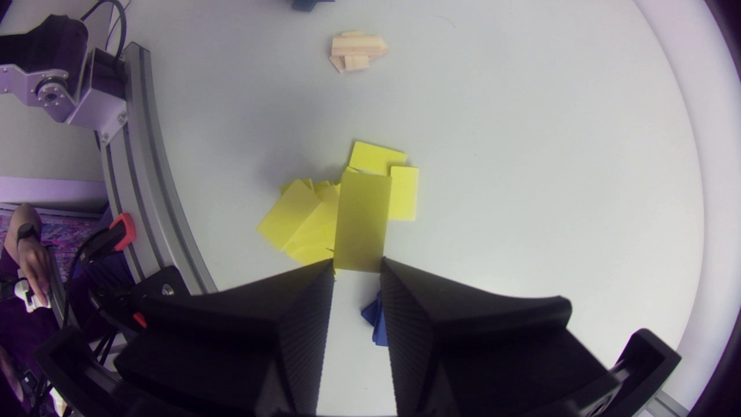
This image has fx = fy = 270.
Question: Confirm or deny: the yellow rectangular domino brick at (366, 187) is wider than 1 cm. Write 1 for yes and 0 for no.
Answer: 1

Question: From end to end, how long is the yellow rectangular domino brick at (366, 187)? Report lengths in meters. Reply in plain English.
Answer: End to end, the yellow rectangular domino brick at (366, 187) spans about 0.047 m.

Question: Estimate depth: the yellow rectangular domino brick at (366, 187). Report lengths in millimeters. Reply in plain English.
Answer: The yellow rectangular domino brick at (366, 187) sits 127 mm from the camera.

